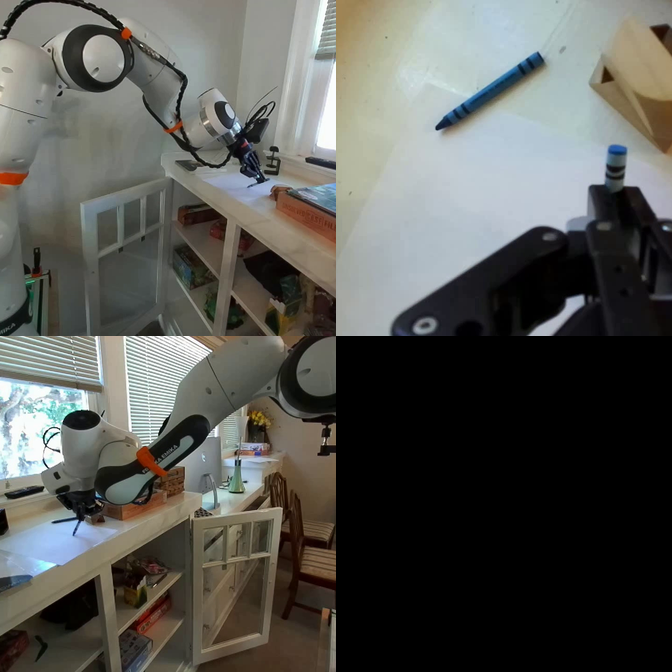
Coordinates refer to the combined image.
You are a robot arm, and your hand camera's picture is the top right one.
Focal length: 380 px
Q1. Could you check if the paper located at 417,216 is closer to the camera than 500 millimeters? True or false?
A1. True.

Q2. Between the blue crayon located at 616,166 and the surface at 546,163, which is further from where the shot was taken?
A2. The surface at 546,163.

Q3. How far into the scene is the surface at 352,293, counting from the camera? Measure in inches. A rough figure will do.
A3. Approx. 10 inches.

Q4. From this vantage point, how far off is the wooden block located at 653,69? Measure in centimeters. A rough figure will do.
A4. Approx. 17 centimeters.

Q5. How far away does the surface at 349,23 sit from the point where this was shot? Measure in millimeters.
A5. Approx. 332 millimeters.

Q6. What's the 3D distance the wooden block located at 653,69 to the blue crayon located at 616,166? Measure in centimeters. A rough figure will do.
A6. Approx. 5 centimeters.

